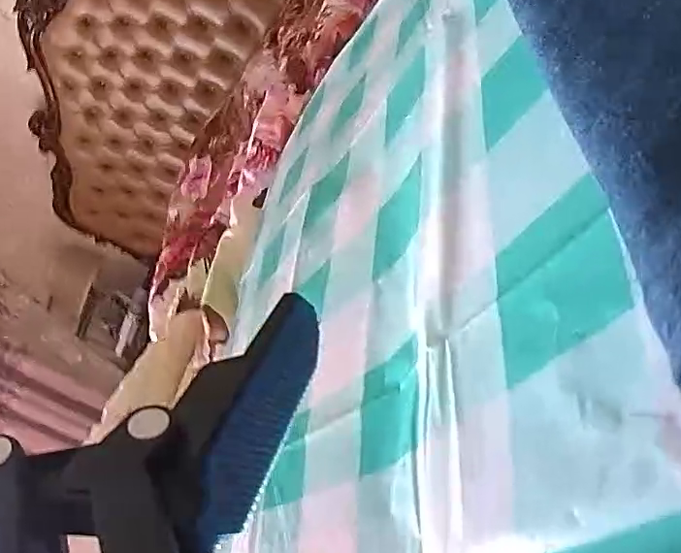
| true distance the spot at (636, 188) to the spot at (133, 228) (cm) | 245.1 |
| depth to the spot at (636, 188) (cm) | 12.3 |
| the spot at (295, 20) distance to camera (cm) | 123.5 |
